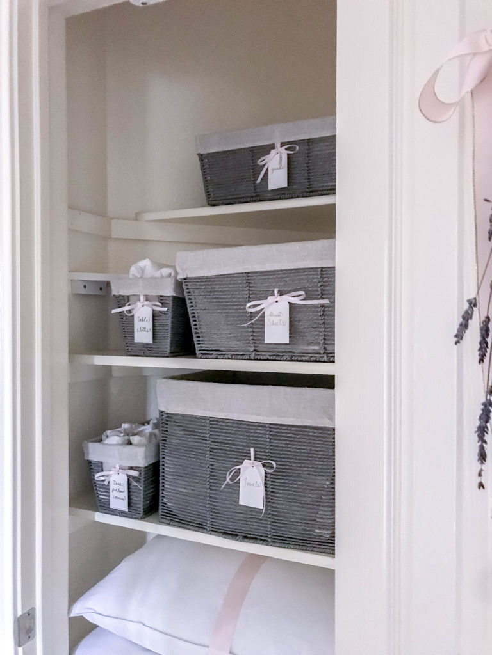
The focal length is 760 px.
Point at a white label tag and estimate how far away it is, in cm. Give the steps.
Position in the image: (252, 485)
Opposite edges: (250, 459), (252, 506)
Apparent span = √((252 − 250)² + (506 − 459)²) = 47 px
Physical span ≈ 8.8 cm
Distance from the camera = focal length × physical span ÷ apparent span = 760 × 8.8 ÷ 47 = 142.3 cm
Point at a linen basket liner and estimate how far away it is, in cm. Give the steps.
Position in the image: (247, 402)
Opposite edges: (157, 392), (334, 409)
Apparent span = √((334 − 157)² + (409 − 392)²) = 178 px
Physical span ≈ 33.3 cm
Distance from the camera = focal length × physical span ÷ apparent span = 760 × 33.3 ÷ 178 = 142.2 cm
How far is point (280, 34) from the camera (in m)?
1.857
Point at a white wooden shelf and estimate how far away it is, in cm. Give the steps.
Position in the image: (156, 527)
Opposite edges: (70, 510), (333, 565)
Apparent span = √((333 − 70)² + (565 − 510)²) = 269 px
Physical span ≈ 53.2 cm
Distance from the camera = focal length × physical span ÷ apparent span = 760 × 53.2 ÷ 269 = 150.3 cm
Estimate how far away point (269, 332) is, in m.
1.408
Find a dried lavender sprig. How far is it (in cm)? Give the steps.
Position in the image: (465, 320)
Opposite edges: (456, 345), (475, 297)
Apparent span = √((475 − 456)² + (345 − 297)²) = 52 px
Physical span ≈ 7.6 cm
Distance from the camera = focal length × physical span ÷ apparent span = 760 × 7.6 ÷ 52 = 111.1 cm
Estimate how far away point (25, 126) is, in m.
1.453
